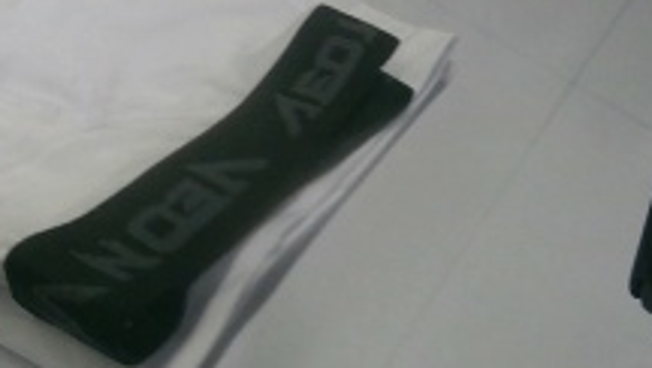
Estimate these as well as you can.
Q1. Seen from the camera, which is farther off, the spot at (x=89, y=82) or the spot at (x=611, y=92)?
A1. I think the spot at (x=611, y=92).

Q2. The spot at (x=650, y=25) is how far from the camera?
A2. I'd say 33.3 centimeters.

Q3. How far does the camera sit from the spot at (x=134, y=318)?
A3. I'd say 14.6 centimeters.

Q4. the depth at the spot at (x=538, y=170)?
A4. That's 25.7 centimeters.

